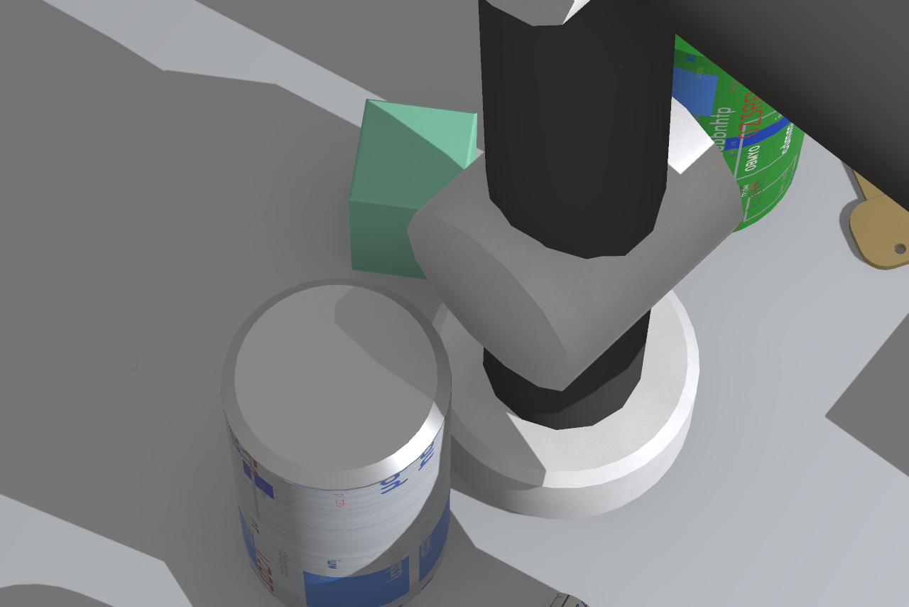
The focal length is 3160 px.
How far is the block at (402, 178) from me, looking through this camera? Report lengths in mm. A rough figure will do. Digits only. 1007
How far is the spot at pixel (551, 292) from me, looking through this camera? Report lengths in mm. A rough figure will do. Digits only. 876
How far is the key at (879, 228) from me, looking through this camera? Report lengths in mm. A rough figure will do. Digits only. 1056
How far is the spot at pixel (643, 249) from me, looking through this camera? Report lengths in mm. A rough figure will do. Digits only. 890
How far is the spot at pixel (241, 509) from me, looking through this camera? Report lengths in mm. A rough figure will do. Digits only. 962
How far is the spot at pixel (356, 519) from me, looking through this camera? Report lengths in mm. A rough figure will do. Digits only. 914
